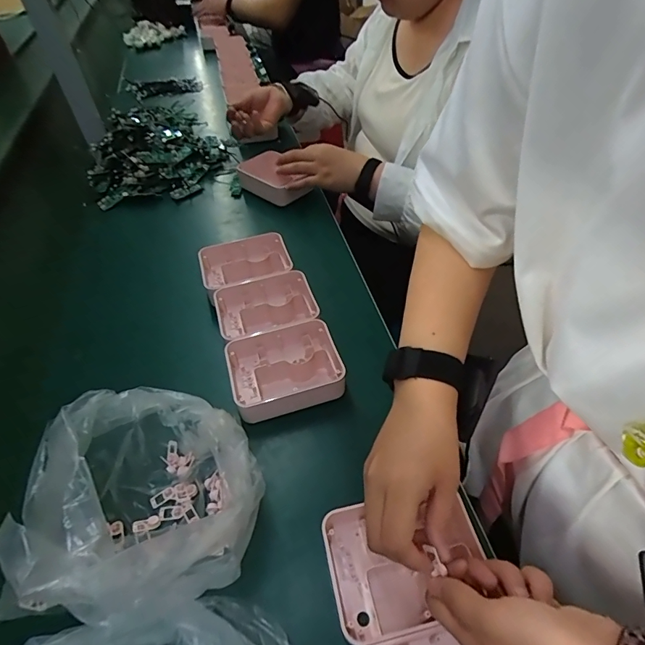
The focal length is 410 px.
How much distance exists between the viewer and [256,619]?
1.105ft

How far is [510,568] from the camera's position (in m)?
0.27

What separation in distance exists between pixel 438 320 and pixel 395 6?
2.034ft

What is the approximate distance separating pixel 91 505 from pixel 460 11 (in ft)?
2.63

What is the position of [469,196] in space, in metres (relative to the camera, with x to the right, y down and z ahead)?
(0.104, -0.090, 0.293)

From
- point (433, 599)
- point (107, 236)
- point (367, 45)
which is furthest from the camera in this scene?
point (367, 45)

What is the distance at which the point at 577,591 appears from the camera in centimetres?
31.7

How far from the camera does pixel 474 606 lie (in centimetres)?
24.3

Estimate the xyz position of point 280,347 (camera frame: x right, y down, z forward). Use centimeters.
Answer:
(-5.4, 3.2, 53.0)

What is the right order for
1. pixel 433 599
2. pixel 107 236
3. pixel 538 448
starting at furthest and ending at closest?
pixel 107 236
pixel 538 448
pixel 433 599

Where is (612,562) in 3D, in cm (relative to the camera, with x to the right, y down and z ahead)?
(19.7, 16.3, 28.1)

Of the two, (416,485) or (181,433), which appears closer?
(416,485)

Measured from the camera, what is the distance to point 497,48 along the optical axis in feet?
0.73

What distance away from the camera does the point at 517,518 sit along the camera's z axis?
38.2 centimetres

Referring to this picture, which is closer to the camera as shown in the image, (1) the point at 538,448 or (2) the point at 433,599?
(2) the point at 433,599

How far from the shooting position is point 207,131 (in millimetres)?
1013

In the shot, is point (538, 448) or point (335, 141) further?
point (335, 141)

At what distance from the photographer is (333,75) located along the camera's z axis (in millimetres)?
927

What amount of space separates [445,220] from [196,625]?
346mm

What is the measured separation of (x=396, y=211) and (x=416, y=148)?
131 millimetres

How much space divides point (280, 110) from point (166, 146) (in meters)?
0.24

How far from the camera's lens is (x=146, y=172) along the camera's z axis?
0.78m

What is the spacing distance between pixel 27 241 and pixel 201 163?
1.153 feet
